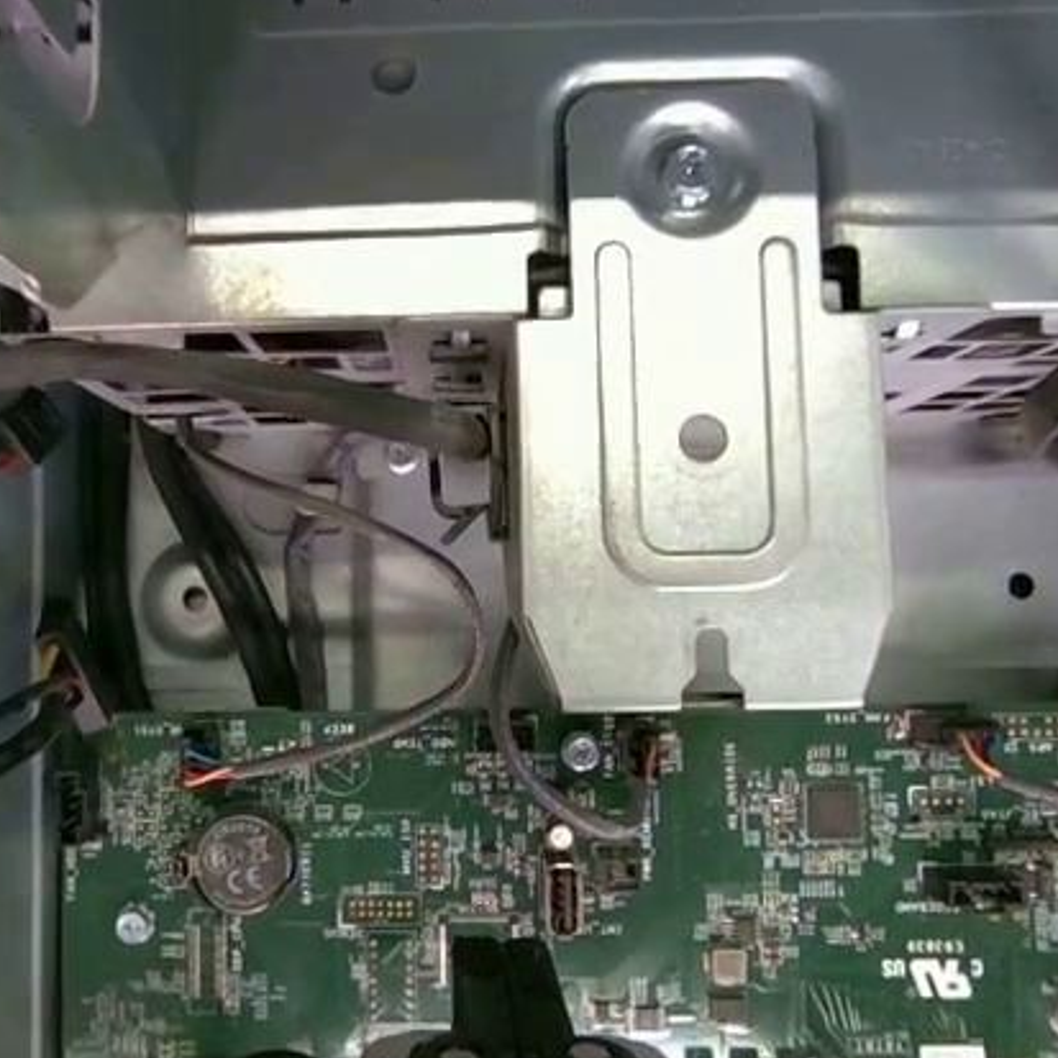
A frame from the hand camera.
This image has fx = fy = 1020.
| longest side of the metal bracket at (x=721, y=505) (cm) | 7.4 |
| the metal bracket at (x=721, y=505)_width (cm) | 4.8 |
| the green circuit board at (x=833, y=903)-the metal bracket at (x=721, y=505) closer to camera | metal bracket |
| est. distance the green circuit board at (x=833, y=903) to the metal bracket at (x=721, y=505) (cm) | 11.9 |
